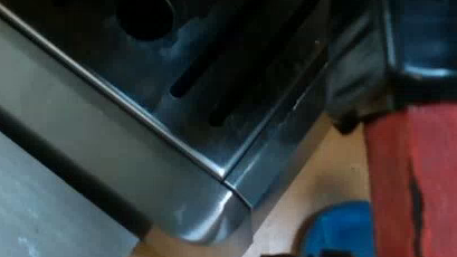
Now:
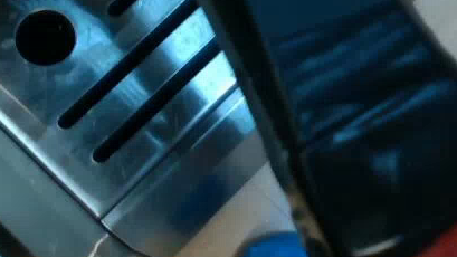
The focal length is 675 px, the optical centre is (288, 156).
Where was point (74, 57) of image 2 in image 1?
[175, 31]
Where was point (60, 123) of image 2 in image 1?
[173, 93]
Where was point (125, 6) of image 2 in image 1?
out of view
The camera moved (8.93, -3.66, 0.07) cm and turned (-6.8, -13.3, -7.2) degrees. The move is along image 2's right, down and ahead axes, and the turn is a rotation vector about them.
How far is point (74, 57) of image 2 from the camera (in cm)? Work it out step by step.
Same point in image 1: (175, 31)
Lens distortion: small
Without the rotation = (175, 31) rotated by (6.8, 13.3, 7.2) degrees = (354, -56)
Disparity in x = 354 - 74 = 280 px
Pixels from centre = 354 - 288 = 66 px
Depth = (focal length × move right - pixels from centre × move ahead) / disparity = (675 × 8.93 - 66 × 0.07) / 280 = (6027.75 - 4.62) / 280 = 6023.13 / 280 = 21.5 cm
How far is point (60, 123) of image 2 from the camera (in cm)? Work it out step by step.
Same point in image 1: (173, 93)
Lens distortion: small
Without the rotation = (173, 93) rotated by (6.8, 13.3, 7.2) degrees = (344, 8)
Disparity in x = 344 - 60 = 284 px
Pixels from centre = 344 - 288 = 56 px
Depth = (focal length × move right - pixels from centre × move ahead) / disparity = (675 × 8.93 - 56 × 0.07) / 284 = (6027.75 - 3.92) / 284 = 6023.83 / 284 = 21.2 cm
